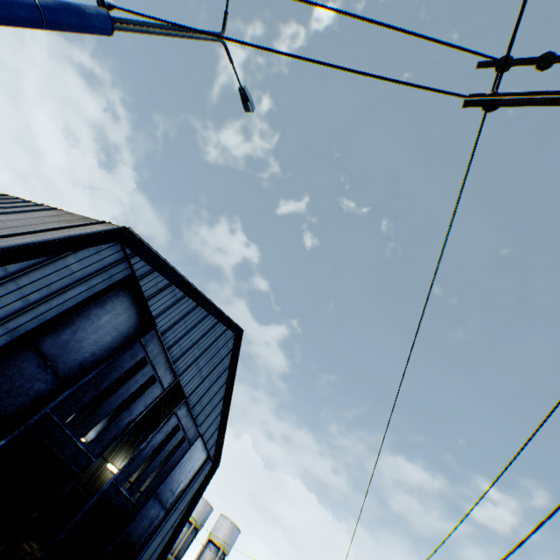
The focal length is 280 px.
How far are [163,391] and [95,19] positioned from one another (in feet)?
58.2

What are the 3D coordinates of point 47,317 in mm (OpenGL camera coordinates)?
(-8919, -1428, -10750)

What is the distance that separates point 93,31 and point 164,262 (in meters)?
12.5

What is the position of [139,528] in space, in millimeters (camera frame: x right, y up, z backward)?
(-9302, -16431, -18547)

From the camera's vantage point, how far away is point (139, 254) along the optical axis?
13438mm

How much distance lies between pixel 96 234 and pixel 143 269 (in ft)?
9.96

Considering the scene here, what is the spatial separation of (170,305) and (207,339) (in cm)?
479

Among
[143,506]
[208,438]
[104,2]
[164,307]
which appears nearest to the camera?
[104,2]

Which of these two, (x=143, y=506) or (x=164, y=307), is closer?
(x=164, y=307)

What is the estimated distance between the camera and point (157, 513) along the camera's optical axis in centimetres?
1977

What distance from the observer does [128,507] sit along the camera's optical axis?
16906 mm

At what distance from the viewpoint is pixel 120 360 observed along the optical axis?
1385 centimetres

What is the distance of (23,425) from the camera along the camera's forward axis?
10.9 m

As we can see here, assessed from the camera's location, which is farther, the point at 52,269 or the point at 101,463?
the point at 101,463

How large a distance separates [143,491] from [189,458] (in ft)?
13.5

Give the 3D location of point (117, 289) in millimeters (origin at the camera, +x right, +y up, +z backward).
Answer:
(-7803, -442, -13461)

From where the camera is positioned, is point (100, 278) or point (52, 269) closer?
point (52, 269)

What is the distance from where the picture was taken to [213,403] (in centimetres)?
2247

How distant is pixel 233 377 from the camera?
23.8m

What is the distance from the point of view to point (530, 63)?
2.48 meters

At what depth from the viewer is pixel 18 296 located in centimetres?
981

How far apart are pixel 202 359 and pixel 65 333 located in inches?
366

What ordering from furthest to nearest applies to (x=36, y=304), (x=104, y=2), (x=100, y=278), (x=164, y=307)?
(x=164, y=307) → (x=100, y=278) → (x=36, y=304) → (x=104, y=2)
